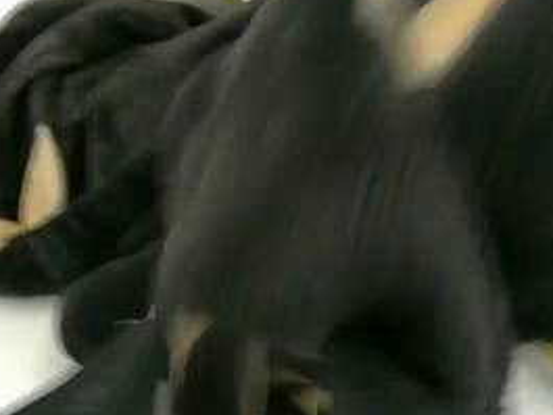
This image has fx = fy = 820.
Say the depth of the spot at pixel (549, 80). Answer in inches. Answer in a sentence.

It's about 4.7 inches away.

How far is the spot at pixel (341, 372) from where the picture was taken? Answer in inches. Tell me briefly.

4.5 inches from the camera.

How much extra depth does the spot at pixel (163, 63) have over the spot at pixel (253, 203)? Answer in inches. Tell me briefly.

Just about 11.5 inches.

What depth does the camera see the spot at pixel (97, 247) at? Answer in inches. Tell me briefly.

Roughly 16.9 inches from the viewpoint.

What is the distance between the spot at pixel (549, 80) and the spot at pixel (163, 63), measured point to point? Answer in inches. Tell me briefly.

Around 12.5 inches, point to point.

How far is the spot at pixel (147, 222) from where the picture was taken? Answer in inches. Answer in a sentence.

I'd estimate 16.7 inches.

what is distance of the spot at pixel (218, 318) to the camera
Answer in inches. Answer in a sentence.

I'd say 5.0 inches.

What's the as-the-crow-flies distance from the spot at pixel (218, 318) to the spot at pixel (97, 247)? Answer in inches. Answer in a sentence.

That's roughly 12.4 inches.

